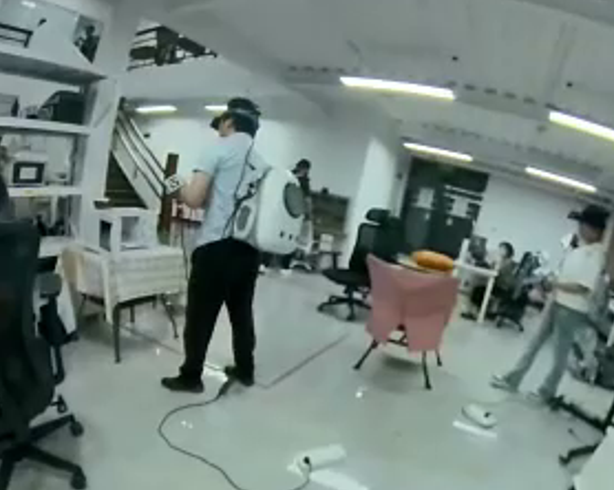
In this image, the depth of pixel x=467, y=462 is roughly 1.35m.
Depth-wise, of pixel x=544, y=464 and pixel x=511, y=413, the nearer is pixel x=544, y=464.
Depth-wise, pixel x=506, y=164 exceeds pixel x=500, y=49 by 1.81m.
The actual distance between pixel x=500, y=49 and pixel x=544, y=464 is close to 3.57m.
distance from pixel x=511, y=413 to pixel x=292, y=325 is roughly 2.14m
